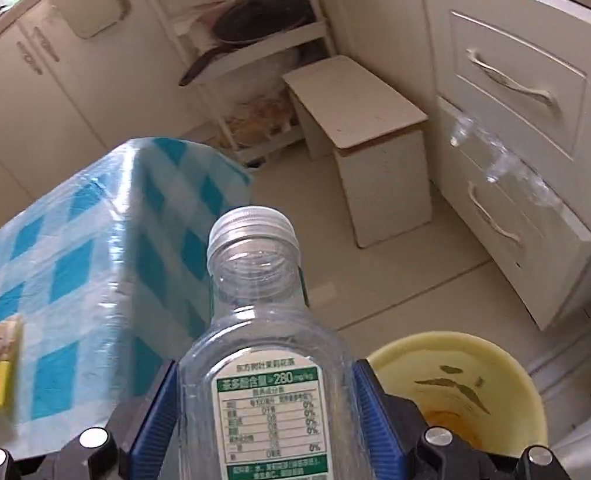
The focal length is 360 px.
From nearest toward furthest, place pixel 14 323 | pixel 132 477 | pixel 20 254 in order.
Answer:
pixel 132 477 < pixel 14 323 < pixel 20 254

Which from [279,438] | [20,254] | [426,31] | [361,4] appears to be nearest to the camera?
[279,438]

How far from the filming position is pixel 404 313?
624mm

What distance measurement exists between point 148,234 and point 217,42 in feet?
2.49

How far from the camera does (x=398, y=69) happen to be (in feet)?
1.98

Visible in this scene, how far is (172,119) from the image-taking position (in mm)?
1081

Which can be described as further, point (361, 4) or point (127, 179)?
point (361, 4)

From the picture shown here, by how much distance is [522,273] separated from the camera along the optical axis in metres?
0.46

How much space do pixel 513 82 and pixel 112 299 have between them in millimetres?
427

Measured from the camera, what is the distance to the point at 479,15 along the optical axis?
0.31 metres

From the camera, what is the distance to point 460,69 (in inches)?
16.20

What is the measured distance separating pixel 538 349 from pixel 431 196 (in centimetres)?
39.1

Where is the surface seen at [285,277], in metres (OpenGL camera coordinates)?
(-0.004, -0.014, -0.134)

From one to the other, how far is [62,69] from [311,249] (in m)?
0.91

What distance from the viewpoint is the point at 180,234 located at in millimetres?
442

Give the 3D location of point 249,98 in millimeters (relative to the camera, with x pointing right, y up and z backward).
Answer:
(-116, 382, -910)

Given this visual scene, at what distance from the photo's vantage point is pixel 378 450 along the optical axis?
7.9 cm

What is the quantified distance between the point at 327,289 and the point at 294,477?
2.074ft

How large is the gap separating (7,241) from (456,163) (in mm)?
694

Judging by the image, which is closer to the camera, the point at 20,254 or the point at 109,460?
the point at 109,460

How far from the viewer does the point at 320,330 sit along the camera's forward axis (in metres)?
0.11

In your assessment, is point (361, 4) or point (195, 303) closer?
point (195, 303)

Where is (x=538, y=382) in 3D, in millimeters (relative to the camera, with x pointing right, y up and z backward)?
(416, -222, -467)
